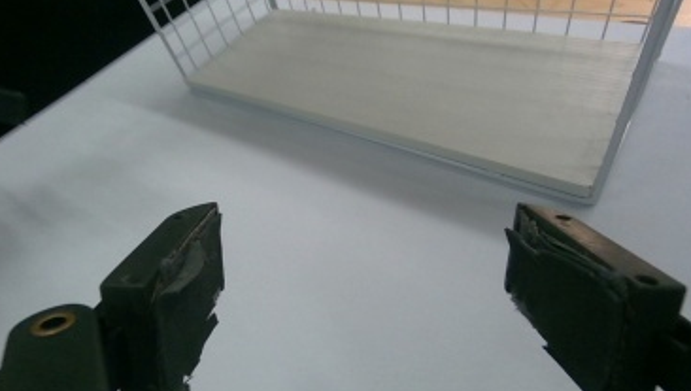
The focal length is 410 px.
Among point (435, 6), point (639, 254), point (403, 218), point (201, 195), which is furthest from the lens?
point (435, 6)

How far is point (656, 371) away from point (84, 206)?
15.60 inches

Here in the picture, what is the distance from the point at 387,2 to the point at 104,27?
0.554 meters

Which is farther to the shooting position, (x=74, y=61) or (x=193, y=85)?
(x=74, y=61)

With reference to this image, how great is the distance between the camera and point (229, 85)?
40.3cm

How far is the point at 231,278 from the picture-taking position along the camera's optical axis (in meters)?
0.268

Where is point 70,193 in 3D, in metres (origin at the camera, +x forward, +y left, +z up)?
(0.366, 0.253, 0.002)

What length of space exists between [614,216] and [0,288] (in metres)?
0.431

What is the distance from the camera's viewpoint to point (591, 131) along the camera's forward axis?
0.266 m

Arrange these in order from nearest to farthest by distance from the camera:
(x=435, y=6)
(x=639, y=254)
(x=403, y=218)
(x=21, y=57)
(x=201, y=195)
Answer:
(x=639, y=254), (x=403, y=218), (x=201, y=195), (x=435, y=6), (x=21, y=57)

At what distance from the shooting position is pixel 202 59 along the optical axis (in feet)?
1.593

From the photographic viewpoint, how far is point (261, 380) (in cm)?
22.0

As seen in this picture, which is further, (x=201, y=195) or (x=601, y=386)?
(x=201, y=195)

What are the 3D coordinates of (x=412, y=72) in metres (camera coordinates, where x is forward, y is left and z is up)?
(0.350, -0.056, 0.103)

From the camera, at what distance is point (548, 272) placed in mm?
86

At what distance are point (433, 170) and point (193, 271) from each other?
0.766 ft

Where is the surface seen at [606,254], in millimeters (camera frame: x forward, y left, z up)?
(75, -47, -11)

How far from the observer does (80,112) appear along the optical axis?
462mm

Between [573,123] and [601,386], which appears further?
[573,123]

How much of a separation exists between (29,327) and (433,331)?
0.193m

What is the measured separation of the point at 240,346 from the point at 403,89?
9.02 inches

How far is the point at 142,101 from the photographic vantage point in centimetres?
44.9

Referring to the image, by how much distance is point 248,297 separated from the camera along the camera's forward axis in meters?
0.257
